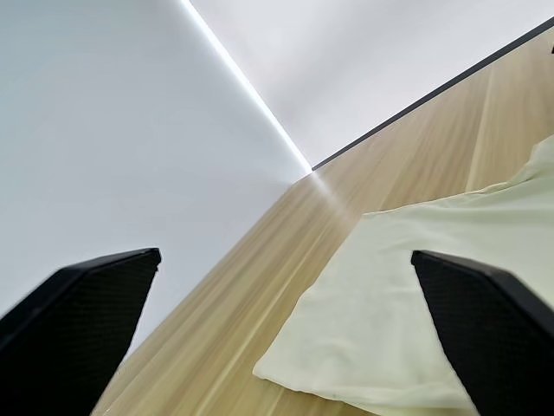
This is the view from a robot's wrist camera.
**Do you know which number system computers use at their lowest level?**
Binary

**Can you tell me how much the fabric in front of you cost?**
No, I can't tell its price.

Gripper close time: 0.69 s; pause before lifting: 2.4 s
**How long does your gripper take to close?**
0.69 s

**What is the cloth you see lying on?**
The cloth is lying on a wood-grain surface.

**How far is the white wall located at [131, 131] from where the picture was taken? Measure in centimetres. Round it.**
~71 centimetres.

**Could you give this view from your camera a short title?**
A tilted view between two black gripper fingers in a bright, plain space.

